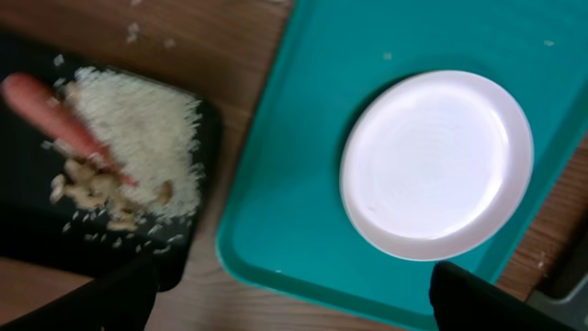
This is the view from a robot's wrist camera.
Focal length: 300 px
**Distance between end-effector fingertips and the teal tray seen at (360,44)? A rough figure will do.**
23 cm

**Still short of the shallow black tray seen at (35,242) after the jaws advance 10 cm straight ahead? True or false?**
true

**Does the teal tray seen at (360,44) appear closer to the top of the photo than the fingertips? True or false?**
true

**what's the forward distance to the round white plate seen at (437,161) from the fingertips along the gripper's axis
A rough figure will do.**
20 cm

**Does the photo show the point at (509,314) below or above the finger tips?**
below

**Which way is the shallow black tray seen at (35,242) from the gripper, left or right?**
left

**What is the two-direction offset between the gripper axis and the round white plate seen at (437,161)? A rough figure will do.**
14 cm to the right and 5 cm down

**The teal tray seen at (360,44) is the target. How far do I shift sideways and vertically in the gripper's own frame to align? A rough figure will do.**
6 cm to the right and 5 cm up

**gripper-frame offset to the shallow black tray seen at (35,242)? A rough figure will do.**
24 cm to the left, 11 cm down and 15 cm forward

